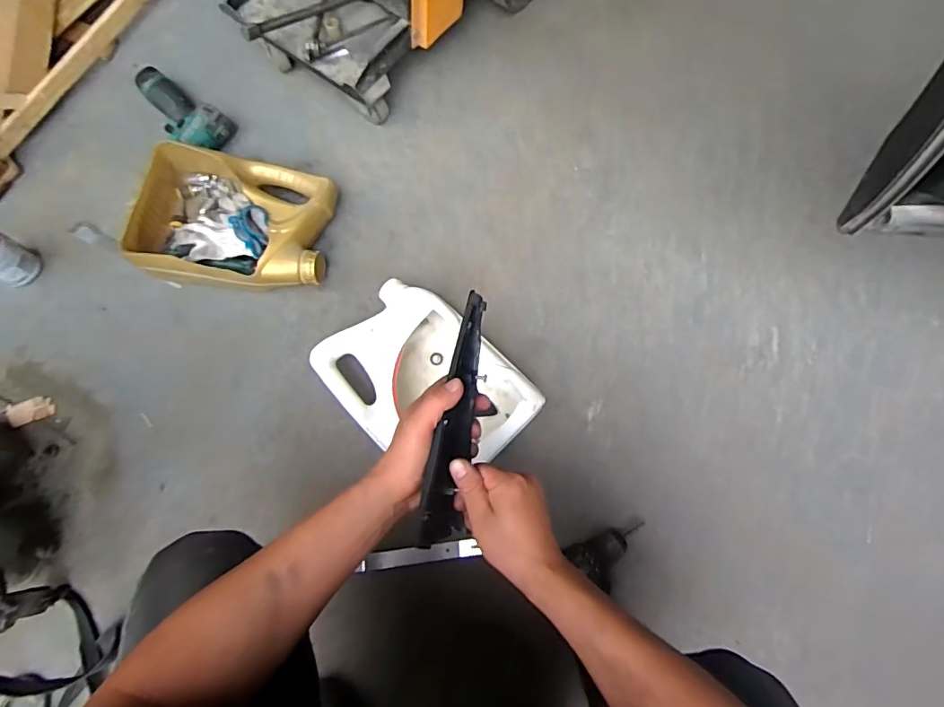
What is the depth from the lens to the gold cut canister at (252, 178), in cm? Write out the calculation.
Edge pixels: (127, 220), (326, 264)
True size parallel to the image plane ≈ 33.4 cm
Size in pixels = √((326 - 127)² + (264 - 220)²) = 204 px
Focal length ≈ 520 px
Distance from the camera = focal length · true size / size in pixels = 520 · 33.4 / 204 = 85.1 cm
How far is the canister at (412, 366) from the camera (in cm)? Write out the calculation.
Edge pixels: (359, 322), (495, 456)
True size parallel to the image plane ≈ 28.2 cm
Size in pixels = √((495 - 359)² + (456 - 322)²) = 191 px
Distance from the camera = focal length · true size / size in pixels = 520 · 28.2 / 191 = 76.8 cm
